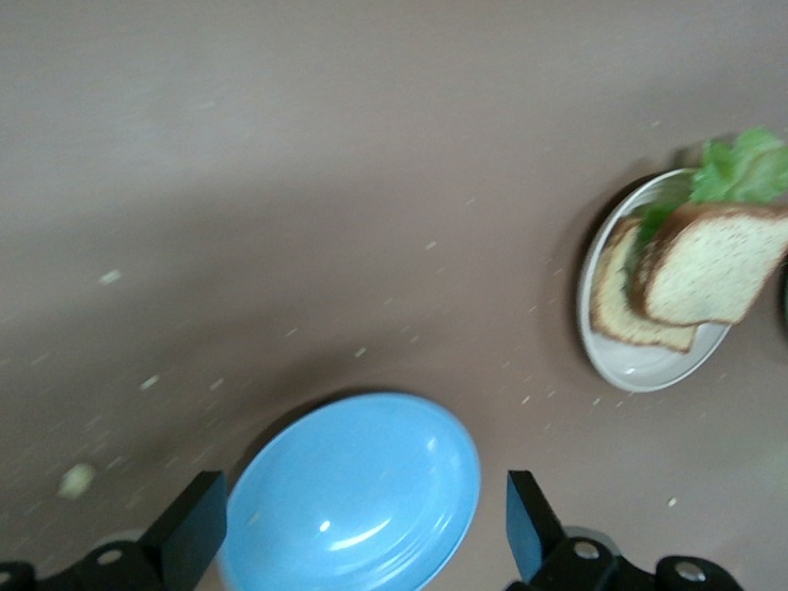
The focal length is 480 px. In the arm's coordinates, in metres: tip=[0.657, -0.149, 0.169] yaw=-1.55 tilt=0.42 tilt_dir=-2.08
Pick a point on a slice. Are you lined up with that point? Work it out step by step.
Slice: pixel (704, 270)
Going straight down, the gripper lands at: (286, 321)
Gap right in the picture ≈ 0.333 m
Gap up in the picture ≈ 0.012 m
Picture right, in the arm's axes = (cos(yaw), sin(yaw)) = (cos(-1.55), sin(-1.55)) = (0.021, -1.000)
Picture up, in the arm's axes = (-sin(yaw), cos(yaw)) = (1.000, 0.021)
Move = gap right · picture right + gap up · picture up = 0.333 · (0.021, -1.000) + 0.012 · (1.000, 0.021) = (0.019, -0.333) m
New position = tip + move = (0.657, -0.149) + (0.019, -0.333) = (0.676, -0.482) m
Distance to move = √(0.019² + (-0.333)²) = 0.334 m
Lined up (within 0.02 m)? 0.334 ≥ 0.02, so no
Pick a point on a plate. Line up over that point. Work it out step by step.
Plate: pixel (357, 499)
Going straight down, the gripper lands at: (286, 321)
Gap right in the picture ≈ 0.041 m
Gap up in the picture ≈ -0.154 m
Picture right, in the arm's axes = (cos(yaw), sin(yaw)) = (cos(-1.55), sin(-1.55)) = (0.021, -1.000)
Picture up, in the arm's axes = (-sin(yaw), cos(yaw)) = (1.000, 0.021)
Move = gap right · picture right + gap up · picture up = 0.041 · (0.021, -1.000) + (-0.154) · (1.000, 0.021) = (-0.153, -0.044) m
New position = tip + move = (0.657, -0.149) + (-0.153, -0.044) = (0.504, -0.193) m
Distance to move = √((-0.153)² + (-0.044)²) = 0.159 m
Already lined up (within 0.02 m)? 0.159 ≥ 0.02, so no
